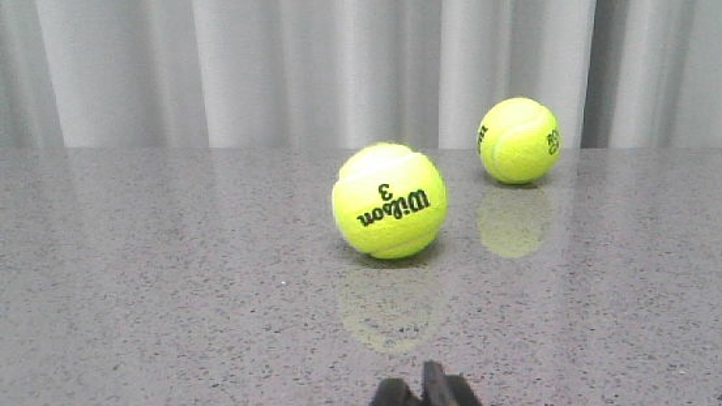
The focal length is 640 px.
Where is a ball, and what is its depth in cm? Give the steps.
Position in the image: (389, 191)
Edge pixels: (389, 142), (389, 257)
Apparent size = 257 - 142 = 115 px
Actual size: about 6.5 cm
Distance = focal length * actual size / apparent size = 640 * 6.5 / 115 = 36.2 cm
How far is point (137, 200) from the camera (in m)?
0.487
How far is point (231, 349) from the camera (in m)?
0.291
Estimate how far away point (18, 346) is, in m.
0.294
